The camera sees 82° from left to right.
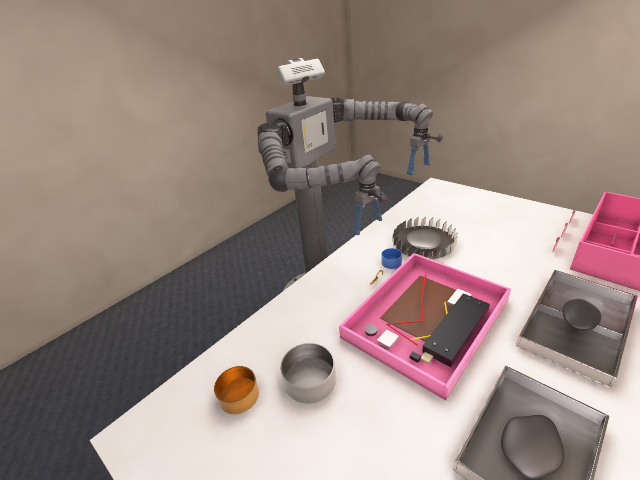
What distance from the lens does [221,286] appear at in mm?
2754

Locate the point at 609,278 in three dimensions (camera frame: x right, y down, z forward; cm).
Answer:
(111.5, 14.8, 141.9)

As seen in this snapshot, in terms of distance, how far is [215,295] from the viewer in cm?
267.5

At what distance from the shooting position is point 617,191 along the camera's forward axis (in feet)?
9.072

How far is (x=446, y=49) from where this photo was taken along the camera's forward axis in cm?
308.8

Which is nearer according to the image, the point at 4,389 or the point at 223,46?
the point at 4,389

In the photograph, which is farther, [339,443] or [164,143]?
[164,143]

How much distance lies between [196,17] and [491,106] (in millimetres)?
2369

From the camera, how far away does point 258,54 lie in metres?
2.957

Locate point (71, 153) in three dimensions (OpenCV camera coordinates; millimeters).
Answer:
(-1484, -517, 2201)

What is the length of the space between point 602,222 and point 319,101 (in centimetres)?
147.0

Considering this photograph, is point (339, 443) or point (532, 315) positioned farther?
point (532, 315)

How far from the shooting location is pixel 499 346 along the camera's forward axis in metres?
1.224

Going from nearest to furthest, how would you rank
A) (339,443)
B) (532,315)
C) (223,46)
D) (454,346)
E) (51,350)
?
(339,443)
(454,346)
(532,315)
(51,350)
(223,46)

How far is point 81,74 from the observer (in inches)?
83.35

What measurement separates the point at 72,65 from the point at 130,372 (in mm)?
1785

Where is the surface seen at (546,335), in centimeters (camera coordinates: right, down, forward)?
(76.1, 32.1, 123.9)

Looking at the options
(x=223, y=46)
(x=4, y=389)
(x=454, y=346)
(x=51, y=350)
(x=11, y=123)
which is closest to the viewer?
(x=454, y=346)

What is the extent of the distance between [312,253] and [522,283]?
1.155 metres

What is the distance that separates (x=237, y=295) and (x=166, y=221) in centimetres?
80.3

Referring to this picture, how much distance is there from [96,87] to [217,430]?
2111 mm

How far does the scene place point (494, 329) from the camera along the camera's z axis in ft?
4.215

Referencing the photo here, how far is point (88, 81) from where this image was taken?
2153 millimetres
